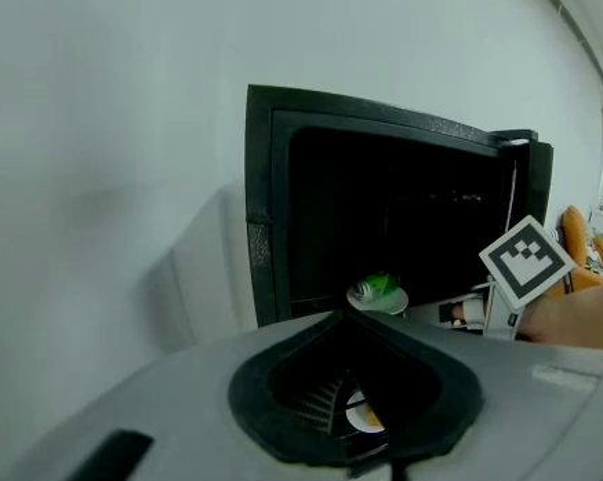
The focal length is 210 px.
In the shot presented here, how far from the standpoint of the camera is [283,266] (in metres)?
0.191

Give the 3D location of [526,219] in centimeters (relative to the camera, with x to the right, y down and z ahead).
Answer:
(19.9, -1.2, 12.2)

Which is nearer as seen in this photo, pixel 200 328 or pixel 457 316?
pixel 457 316

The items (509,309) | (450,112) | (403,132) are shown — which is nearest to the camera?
(509,309)

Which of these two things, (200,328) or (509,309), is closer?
(509,309)

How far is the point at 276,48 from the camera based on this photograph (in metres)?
0.416

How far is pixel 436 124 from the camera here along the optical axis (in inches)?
6.66

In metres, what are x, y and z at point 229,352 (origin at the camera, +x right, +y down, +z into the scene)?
(-0.028, 0.043, 0.076)

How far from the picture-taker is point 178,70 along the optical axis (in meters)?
0.396

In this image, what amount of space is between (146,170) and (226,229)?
24.7 cm

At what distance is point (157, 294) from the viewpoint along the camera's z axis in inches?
19.71

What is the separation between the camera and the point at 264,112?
0.146 m

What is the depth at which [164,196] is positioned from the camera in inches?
19.57

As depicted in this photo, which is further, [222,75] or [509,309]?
[222,75]

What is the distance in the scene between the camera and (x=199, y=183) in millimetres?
505

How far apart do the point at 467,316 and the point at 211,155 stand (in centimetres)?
58.3

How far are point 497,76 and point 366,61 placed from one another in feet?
2.271

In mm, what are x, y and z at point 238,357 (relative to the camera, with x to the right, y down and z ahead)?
(-24, 43, 73)

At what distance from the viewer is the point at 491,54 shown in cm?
45.2

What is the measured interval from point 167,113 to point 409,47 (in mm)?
742

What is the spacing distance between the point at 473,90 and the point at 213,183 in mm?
982

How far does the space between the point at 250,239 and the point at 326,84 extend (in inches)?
20.30

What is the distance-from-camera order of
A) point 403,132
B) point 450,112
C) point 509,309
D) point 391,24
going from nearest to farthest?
point 509,309
point 403,132
point 391,24
point 450,112
